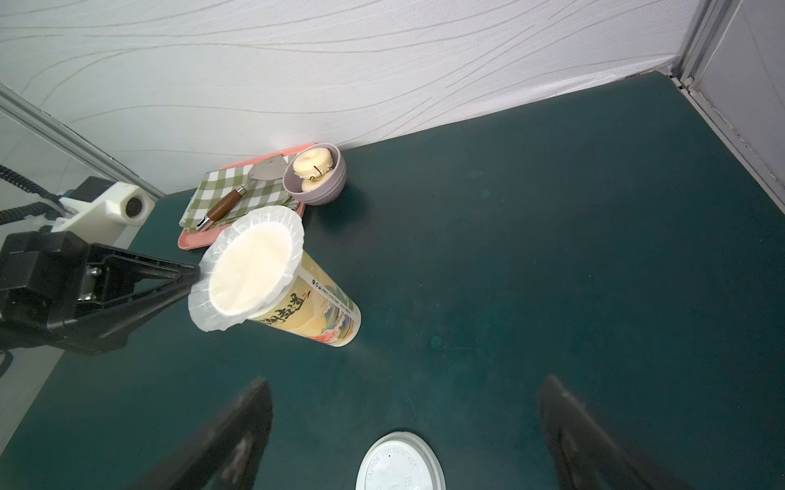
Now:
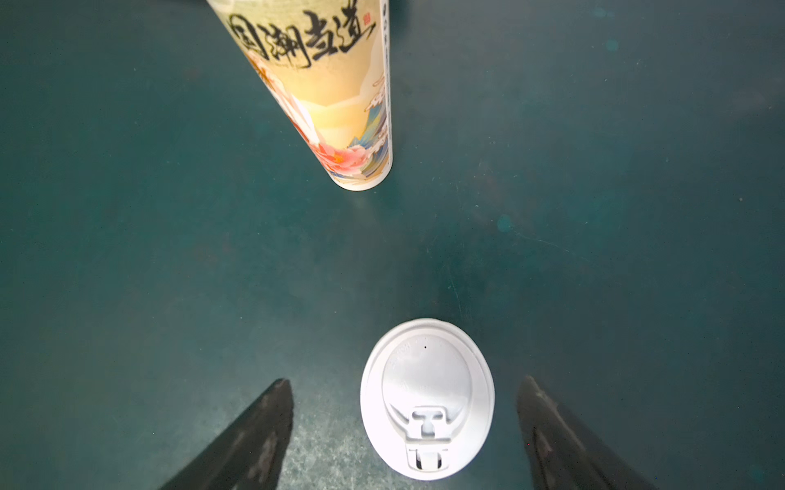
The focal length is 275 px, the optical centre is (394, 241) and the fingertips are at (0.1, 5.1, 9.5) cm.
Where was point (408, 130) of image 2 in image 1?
[368, 293]
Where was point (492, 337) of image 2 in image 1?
[439, 431]
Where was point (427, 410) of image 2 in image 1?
out of view
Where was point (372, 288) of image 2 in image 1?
[358, 414]
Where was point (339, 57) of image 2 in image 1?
[297, 311]
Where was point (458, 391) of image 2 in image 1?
[413, 483]
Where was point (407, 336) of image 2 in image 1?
[378, 450]
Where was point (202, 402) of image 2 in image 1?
out of view
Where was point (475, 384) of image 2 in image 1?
[423, 476]
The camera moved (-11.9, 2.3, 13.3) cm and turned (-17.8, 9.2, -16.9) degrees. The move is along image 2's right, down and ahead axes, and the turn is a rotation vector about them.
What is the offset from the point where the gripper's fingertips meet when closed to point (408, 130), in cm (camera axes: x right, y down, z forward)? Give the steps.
Same point in image 1: (368, 293)
Lens distortion: small
Corrected for the turn = (368, 293) rotated by (17.8, -9.2, 16.9) degrees = (321, 191)
Parallax in x = 321 − 408 = -87 px
Pixels from centre = 321 − 394 = -73 px
Depth = (focal length × move right − pixels from centre × move ahead) ÷ parallax = (275 × (-11.9) − (-73) × 13.3) ÷ (-87) = (-3272.5 − (-970.9)) ÷ (-87) = -2301.6 ÷ (-87) = 26.5 cm
Right of the camera ≈ 1.3 cm
Down from the camera ≈ -10.0 cm
From the fingertips = (right, down, depth) − fingertips = (1.3, -10.0, 26.5) − (0.1, 5.1, 9.5) = (1.2, -15.1, 17.0) cm
If I closed now, would that point be between the fingertips? no
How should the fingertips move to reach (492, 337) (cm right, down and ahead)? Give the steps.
Same point in image 1: (439, 431)
Lens distortion: small
Corrected for the turn = (439, 431) rotated by (17.8, -9.2, 16.9) degrees = (354, 323)
Parallax in x = 354 − 492 = -138 px
Pixels from centre = 354 − 394 = -40 px
Depth = (focal length × move right − pixels from centre × move ahead) ÷ parallax = (275 × (-11.9) − (-40) × 13.3) ÷ (-138) = (-3272.5 − (-532)) ÷ (-138) = -2740.5 ÷ (-138) = 19.9 cm
Right of the camera ≈ 7.1 cm
Down from the camera ≈ 6.5 cm
From the fingertips = (right, down, depth) − fingertips = (7.1, 6.5, 19.9) − (0.1, 5.1, 9.5) = (7.0, 1.4, 10.4) cm
If I closed now, would that point be between the fingertips? no
